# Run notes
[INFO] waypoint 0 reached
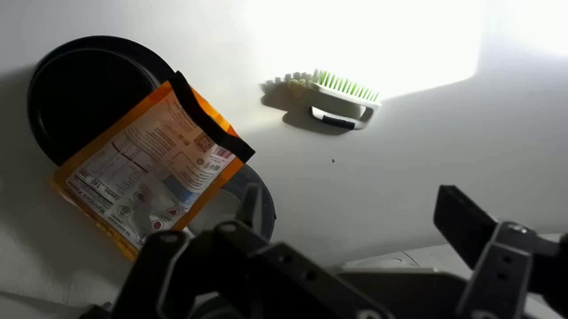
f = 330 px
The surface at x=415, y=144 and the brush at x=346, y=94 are 0.140 m apart.
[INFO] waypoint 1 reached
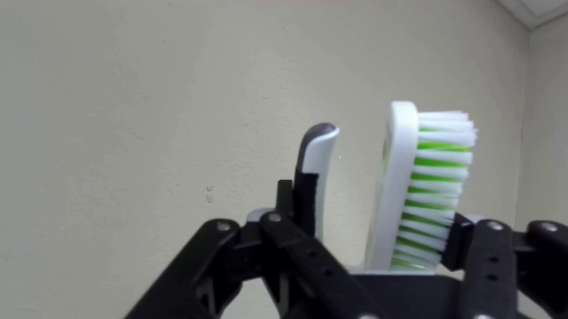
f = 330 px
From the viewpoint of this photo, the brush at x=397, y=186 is 0.127 m away.
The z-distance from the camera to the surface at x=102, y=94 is 0.453 m.
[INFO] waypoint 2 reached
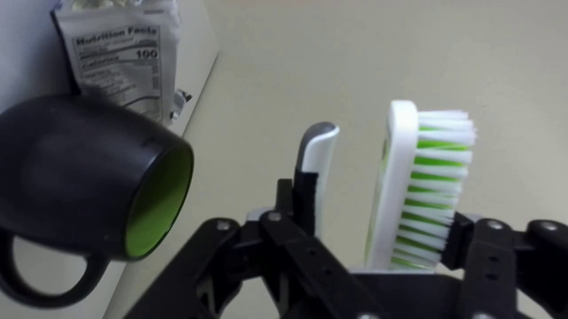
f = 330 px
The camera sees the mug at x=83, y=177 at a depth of 0.181 m.
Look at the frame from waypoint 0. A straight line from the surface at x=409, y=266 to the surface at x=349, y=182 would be 0.146 m long.
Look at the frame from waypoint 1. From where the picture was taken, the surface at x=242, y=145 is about 0.539 m away.
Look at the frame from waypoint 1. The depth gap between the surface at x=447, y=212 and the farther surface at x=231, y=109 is 0.412 m.
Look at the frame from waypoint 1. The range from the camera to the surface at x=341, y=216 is 0.609 m.
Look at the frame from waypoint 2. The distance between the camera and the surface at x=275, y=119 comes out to 0.523 m.
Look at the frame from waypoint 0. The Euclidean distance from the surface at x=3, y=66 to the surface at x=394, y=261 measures 0.559 m.
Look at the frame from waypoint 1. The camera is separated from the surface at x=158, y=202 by 0.467 m.
